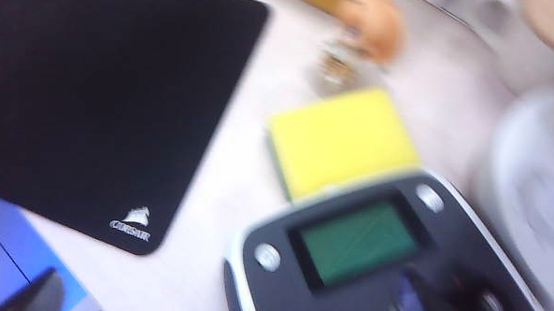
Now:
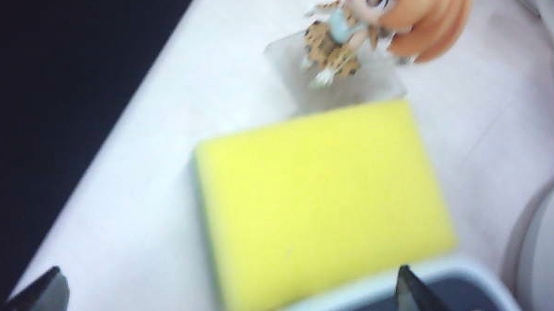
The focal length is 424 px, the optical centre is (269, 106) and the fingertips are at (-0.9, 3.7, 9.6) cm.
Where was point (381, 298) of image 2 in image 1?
[373, 181]
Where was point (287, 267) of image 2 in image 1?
[322, 172]
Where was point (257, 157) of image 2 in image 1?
[299, 120]
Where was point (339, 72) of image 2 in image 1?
[342, 76]
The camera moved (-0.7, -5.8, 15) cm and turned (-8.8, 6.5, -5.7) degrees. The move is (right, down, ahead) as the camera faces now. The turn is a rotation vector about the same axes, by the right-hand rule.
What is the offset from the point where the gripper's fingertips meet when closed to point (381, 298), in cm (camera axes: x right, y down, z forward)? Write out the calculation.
Match in image 1: (373, 181)
Lens distortion: small
Corrected for the turn = (373, 181) rotated by (8.8, -6.5, 5.7) degrees = (317, 122)
Disparity in y = 122 - 298 = -176 px
Pixels from centre = 122 - 106 = 16 px
Depth = (focal length * move down - pixels from centre * move ahead) / disparity = (424 * (-5.8) - 16 * 15) / (-176) = (-2459.2 - 240) / (-176) = -2699.2 / (-176) = 15.3 cm
Right of the camera = (x - centre x) * depth / focal length = (381 - 269) * 15.3 / 424 = 4.0 cm
Down from the camera = (y - centre y) * depth / focal length = (298 - 106) * 15.3 / 424 = 6.9 cm
From the fingertips = (right, down, depth) - fingertips = (4.0, 6.9, 15.3) - (-0.9, 3.7, 9.6) = (4.9, 3.2, 5.7) cm
Between the fingers? no
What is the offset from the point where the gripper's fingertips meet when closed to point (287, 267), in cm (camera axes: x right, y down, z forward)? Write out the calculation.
Match in image 1: (322, 172)
Lens distortion: small
Corrected for the turn = (322, 172) rotated by (8.8, -6.5, 5.7) degrees = (270, 109)
Disparity in y = 109 - 267 = -158 px
Pixels from centre = 109 - 106 = 3 px
Depth = (focal length * move down - pixels from centre * move ahead) / disparity = (424 * (-5.8) - 3 * 15) / (-158) = (-2459.2 - 45) / (-158) = -2504.2 / (-158) = 15.8 cm
Right of the camera = (x - centre x) * depth / focal length = (287 - 269) * 15.8 / 424 = 0.7 cm
Down from the camera = (y - centre y) * depth / focal length = (267 - 106) * 15.8 / 424 = 6.0 cm
From the fingertips = (right, down, depth) - fingertips = (0.7, 6.0, 15.8) - (-0.9, 3.7, 9.6) = (1.6, 2.3, 6.2) cm
Between the fingers? no
